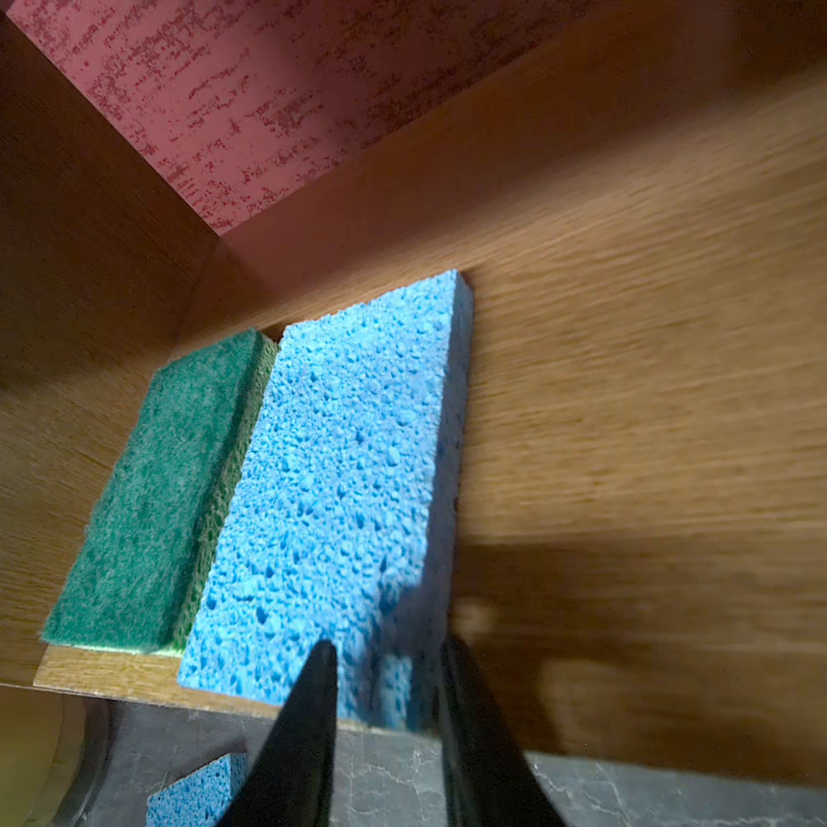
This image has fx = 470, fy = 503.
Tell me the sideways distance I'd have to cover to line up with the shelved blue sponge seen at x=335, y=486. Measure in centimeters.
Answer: Left by 1.1 centimeters
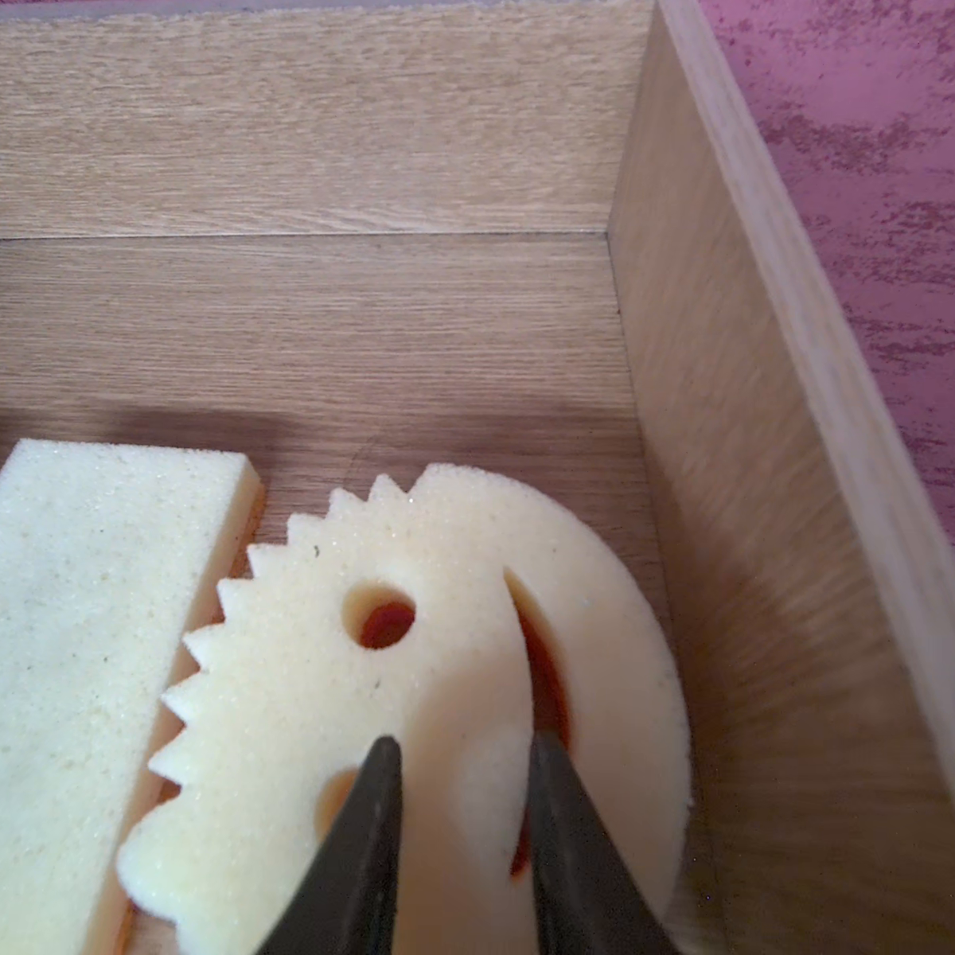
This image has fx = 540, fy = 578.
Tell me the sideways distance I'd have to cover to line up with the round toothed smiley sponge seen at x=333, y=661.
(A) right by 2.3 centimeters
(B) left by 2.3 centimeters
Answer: B
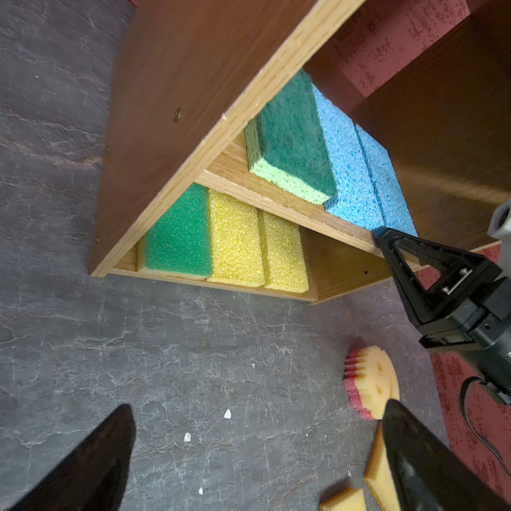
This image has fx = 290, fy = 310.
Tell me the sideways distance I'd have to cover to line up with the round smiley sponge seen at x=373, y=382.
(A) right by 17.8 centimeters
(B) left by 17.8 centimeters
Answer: A
